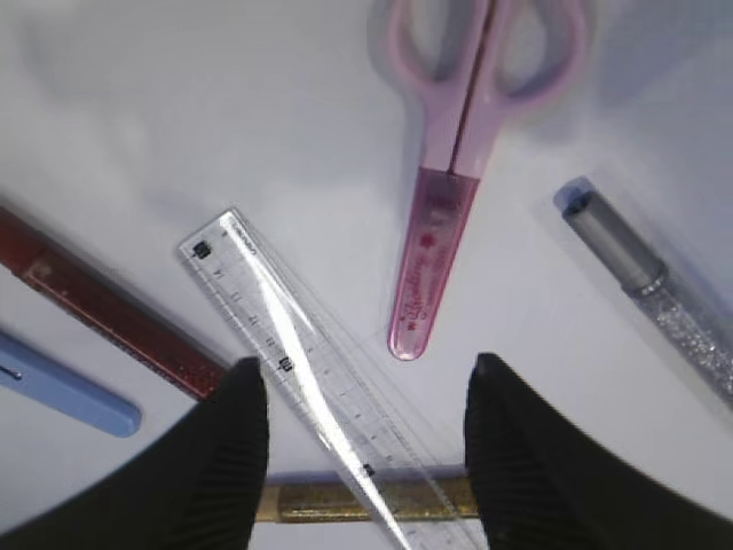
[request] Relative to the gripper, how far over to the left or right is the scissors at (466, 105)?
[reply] right by 3.0 centimeters
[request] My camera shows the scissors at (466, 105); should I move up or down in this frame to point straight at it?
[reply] up
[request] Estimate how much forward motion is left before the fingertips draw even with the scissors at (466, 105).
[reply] 6.0 centimeters
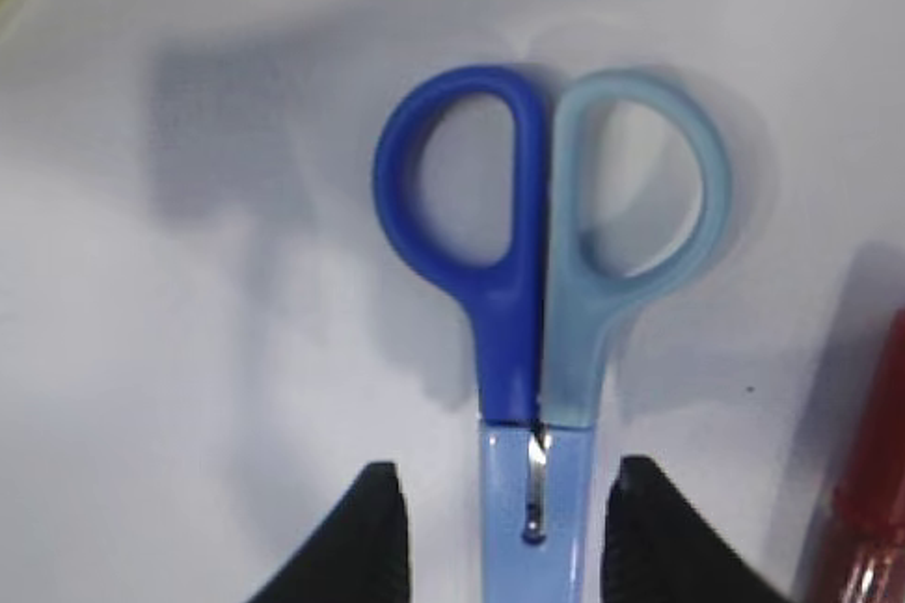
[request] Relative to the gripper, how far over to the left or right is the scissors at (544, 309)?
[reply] right by 0.7 centimeters
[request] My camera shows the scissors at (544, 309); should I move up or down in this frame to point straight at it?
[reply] up
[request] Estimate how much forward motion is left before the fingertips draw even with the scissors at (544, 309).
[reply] 2.6 centimeters
